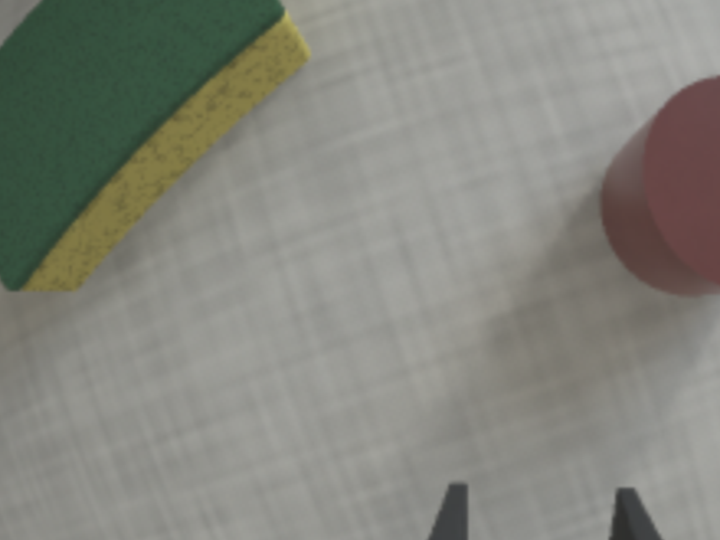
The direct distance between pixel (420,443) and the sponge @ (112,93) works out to 13.7 centimeters.
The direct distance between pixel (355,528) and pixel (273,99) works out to 13.7 centimeters.
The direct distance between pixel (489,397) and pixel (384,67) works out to 10.7 centimeters.
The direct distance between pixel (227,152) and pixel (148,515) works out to 12.3 centimeters.
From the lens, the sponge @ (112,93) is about 15.7 centimeters away.
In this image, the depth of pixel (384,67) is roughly 18.0 centimeters.
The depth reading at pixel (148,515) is 18.6 centimeters.
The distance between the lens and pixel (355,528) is 17.2 centimeters.
